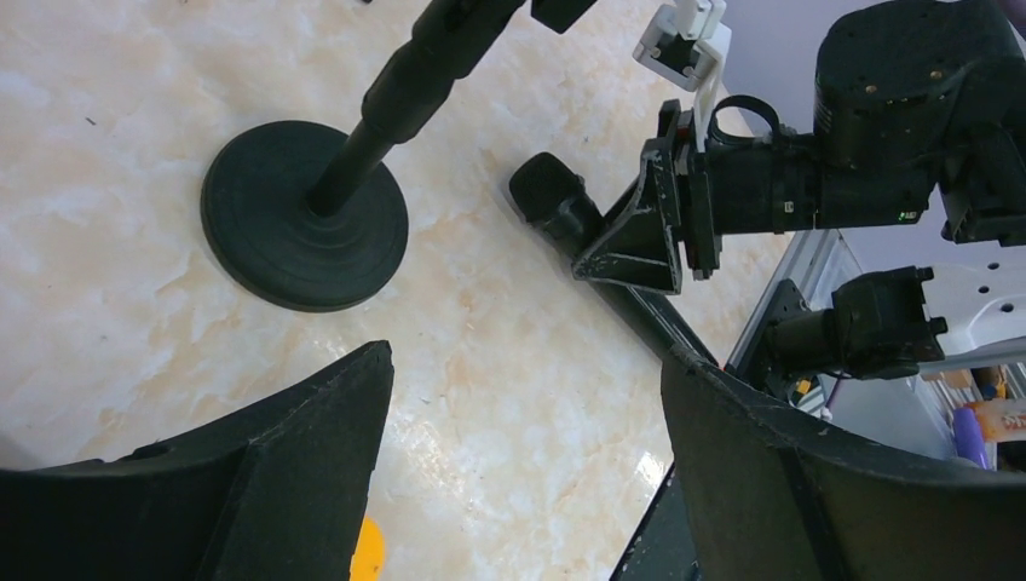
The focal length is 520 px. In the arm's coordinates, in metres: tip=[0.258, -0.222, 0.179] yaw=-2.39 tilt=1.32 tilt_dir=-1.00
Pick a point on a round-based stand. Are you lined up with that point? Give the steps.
Round-based stand: at (311, 260)
Spot straight below the gripper: (343, 427)
Offset right in the image ≈ -0.034 m
Offset up in the image ≈ 0.080 m
Image right, in the arm's axes = (cos(yaw), sin(yaw)) = (cos(-2.39), sin(-2.39)) = (-0.731, -0.683)
Image up, in the arm's axes = (-sin(yaw), cos(yaw)) = (0.683, -0.731)
Move = offset right × image right + offset up × image up = -0.034 × (-0.731, -0.683) + 0.080 × (0.683, -0.731) = (0.079, -0.035) m
Goal = tip + move = (0.258, -0.222) + (0.079, -0.035) = (0.337, -0.257) m
Distance to move = √(0.079² + (-0.035)²) = 0.086 m
Lined up (within 0.02 m)? 0.086 ≥ 0.02, so no
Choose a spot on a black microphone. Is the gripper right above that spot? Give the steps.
Black microphone: at (553, 205)
Spot straight below the gripper: (343, 427)
Offset right in the image ≈ 0.112 m
Offset up in the image ≈ 0.153 m
Image right, in the arm's axes = (cos(yaw), sin(yaw)) = (cos(-2.39), sin(-2.39)) = (-0.731, -0.683)
Image up, in the arm's axes = (-sin(yaw), cos(yaw)) = (0.683, -0.731)
Move = offset right × image right + offset up × image up = 0.112 × (-0.731, -0.683) + 0.153 × (0.683, -0.731) = (0.023, -0.188) m
Goal = tip + move = (0.258, -0.222) + (0.023, -0.188) = (0.281, -0.410) m
Distance to move = √(0.023² + (-0.188)²) = 0.189 m
Lined up (within 0.02 m)? 0.189 ≥ 0.02, so no
